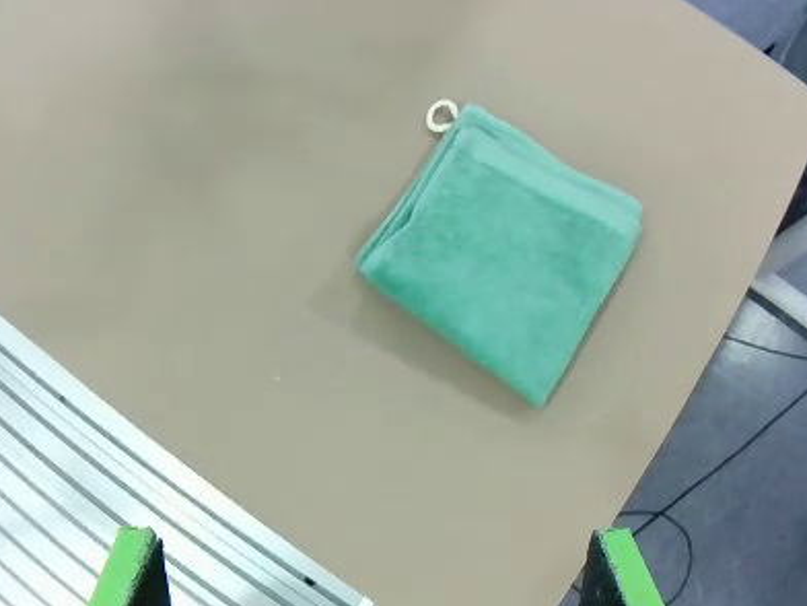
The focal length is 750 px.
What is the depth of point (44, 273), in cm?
58.5
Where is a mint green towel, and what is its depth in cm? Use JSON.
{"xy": [505, 248], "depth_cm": 55.4}
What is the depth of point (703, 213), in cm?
58.5
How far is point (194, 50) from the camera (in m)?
0.62
